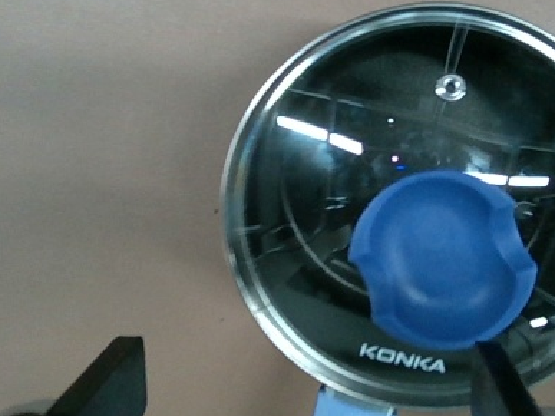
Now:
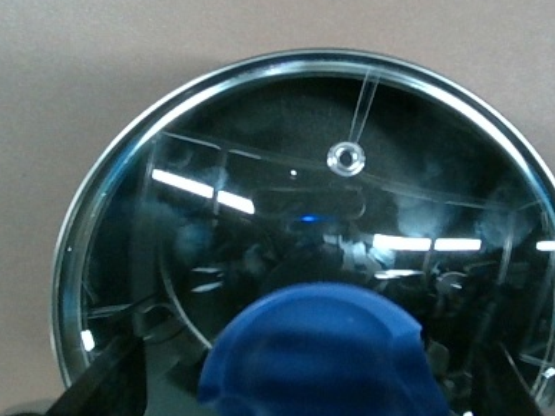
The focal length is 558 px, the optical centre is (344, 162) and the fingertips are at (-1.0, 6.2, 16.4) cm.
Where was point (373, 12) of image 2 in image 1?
out of view
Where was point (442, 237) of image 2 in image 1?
[516, 174]
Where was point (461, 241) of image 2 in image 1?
[531, 179]
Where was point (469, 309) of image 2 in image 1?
[538, 234]
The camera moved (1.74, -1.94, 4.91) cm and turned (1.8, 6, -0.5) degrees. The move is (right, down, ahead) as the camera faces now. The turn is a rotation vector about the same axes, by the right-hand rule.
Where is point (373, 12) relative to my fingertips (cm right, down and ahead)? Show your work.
In image 1: out of view, so can't triangulate
Depth ≈ 24.8 cm
Right of the camera = (x - centre x) × depth / focal length = (373 - 344) × 24.8 / 558 = 1.3 cm
Down from the camera = (y - centre y) × depth / focal length = (12 - 162) × 24.8 / 558 = -6.7 cm
Offset = (right, down, depth) - fingertips = (1.3, -6.7, 24.8) - (-1.0, 6.2, 16.4) = (2.3, -12.9, 8.4) cm
Between the fingers? no
